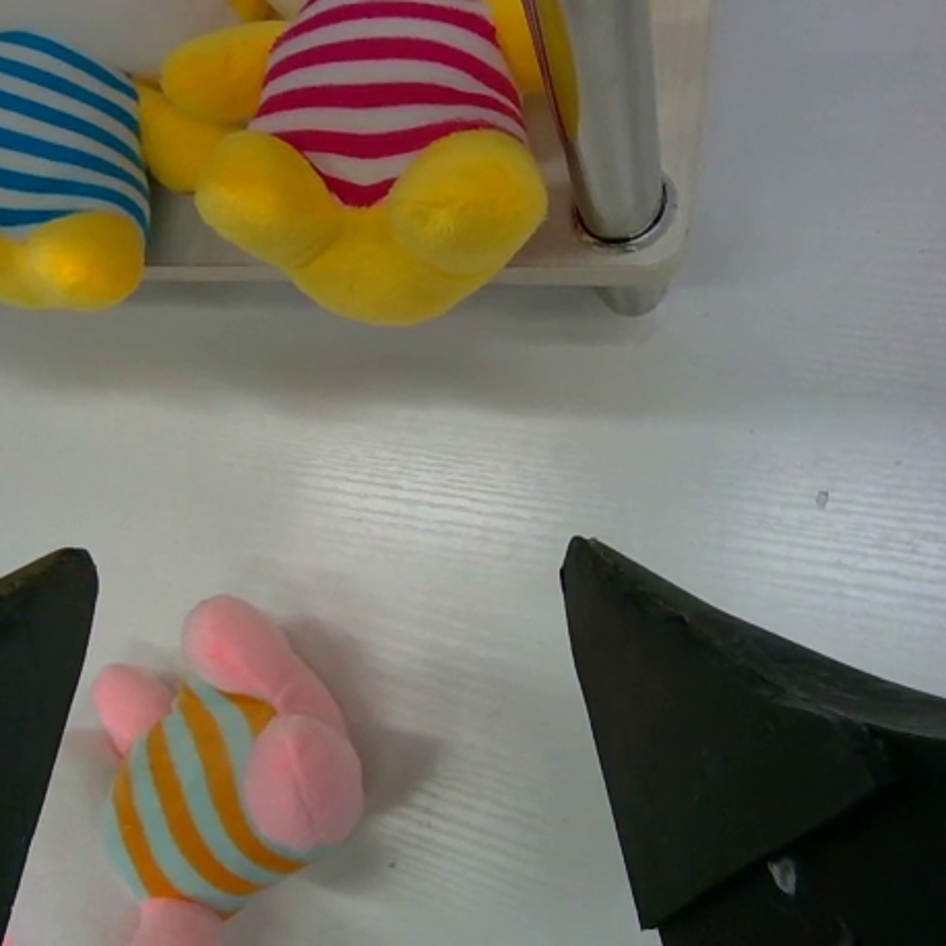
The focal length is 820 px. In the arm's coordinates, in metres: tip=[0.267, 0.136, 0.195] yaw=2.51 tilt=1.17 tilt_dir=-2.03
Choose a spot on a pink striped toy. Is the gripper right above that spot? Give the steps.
Pink striped toy: pixel (376, 176)
Where the gripper would land: (520, 620)
Error right in the image: about -0.003 m
Error up in the image: about 0.106 m
Image right, in the arm's axes = (cos(yaw), sin(yaw)) = (cos(2.51), sin(2.51)) = (-0.807, 0.590)
Image up, in the arm's axes = (-sin(yaw), cos(yaw)) = (-0.590, -0.807)
Move = error right * image right + error up * image up = -0.003 * (-0.807, 0.590) + 0.106 * (-0.590, -0.807) = (-0.060, -0.087) m
New position = tip + move = (0.267, 0.136) + (-0.060, -0.087) = (0.207, 0.049) m
Length of the move = sqrt((-0.060)^2 + (-0.087)^2) = 0.106 m
Lined up (within 0.02 m)? 0.106 >= 0.02, so no
